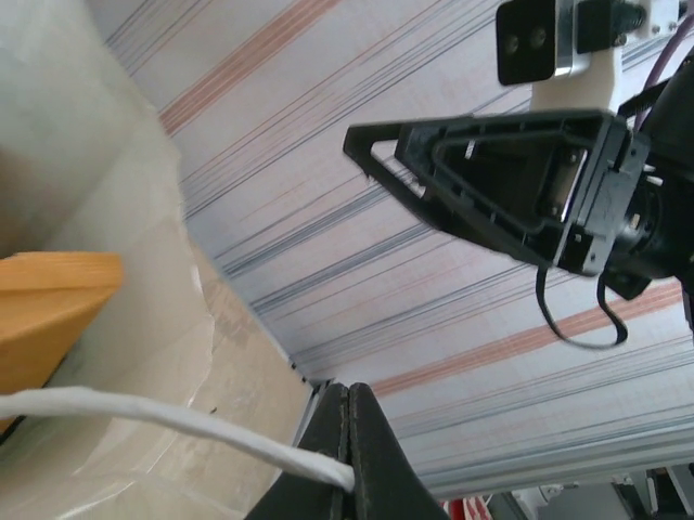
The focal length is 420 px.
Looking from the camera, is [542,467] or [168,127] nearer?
[168,127]

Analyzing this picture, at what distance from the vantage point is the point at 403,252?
1.935ft

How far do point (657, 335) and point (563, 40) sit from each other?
539 millimetres

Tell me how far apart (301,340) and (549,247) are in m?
0.567

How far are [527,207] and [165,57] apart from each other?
518mm

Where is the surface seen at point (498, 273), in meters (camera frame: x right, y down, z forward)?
(0.212, 0.022, 0.575)

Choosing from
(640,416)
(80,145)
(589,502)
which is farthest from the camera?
(589,502)

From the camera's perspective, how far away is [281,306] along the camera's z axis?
0.676 m

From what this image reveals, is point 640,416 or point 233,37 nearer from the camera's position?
point 233,37

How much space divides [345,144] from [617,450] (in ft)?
2.344

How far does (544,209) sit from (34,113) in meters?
0.261

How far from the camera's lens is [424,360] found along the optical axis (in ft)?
2.195

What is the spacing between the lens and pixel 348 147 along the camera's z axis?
21.1cm

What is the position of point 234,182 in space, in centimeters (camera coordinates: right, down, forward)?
(-15.1, -10.5, 59.1)

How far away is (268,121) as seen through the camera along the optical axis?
0.541 meters

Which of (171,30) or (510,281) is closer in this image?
(171,30)

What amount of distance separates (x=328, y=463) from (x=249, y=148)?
0.547 metres

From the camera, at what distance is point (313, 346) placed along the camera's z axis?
0.700 m

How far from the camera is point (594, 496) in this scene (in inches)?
103.63

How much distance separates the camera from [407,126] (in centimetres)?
15.7

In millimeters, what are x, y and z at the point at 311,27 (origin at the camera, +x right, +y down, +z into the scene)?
(-35, -263, 481)

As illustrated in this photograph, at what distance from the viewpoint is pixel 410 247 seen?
1.917 feet

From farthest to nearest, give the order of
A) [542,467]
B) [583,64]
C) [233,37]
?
1. [542,467]
2. [233,37]
3. [583,64]
